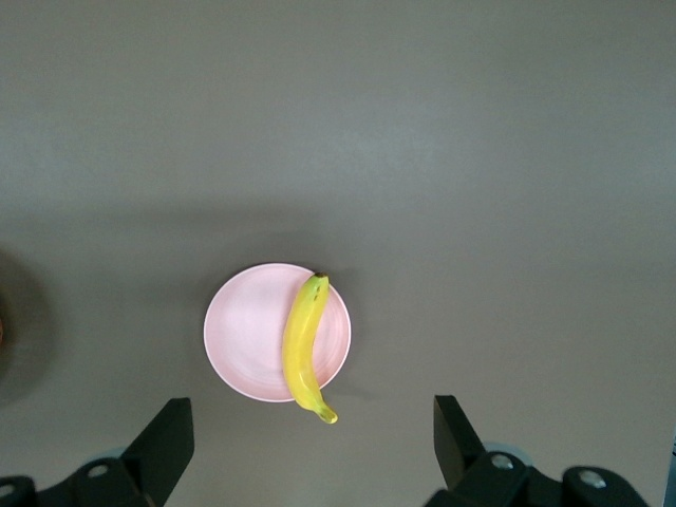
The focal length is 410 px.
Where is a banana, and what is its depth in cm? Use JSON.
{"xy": [311, 300], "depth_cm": 51.9}
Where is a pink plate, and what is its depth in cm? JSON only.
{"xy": [247, 312], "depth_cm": 55.8}
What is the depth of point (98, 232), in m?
0.53
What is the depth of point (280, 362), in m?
0.57
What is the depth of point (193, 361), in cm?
57.2
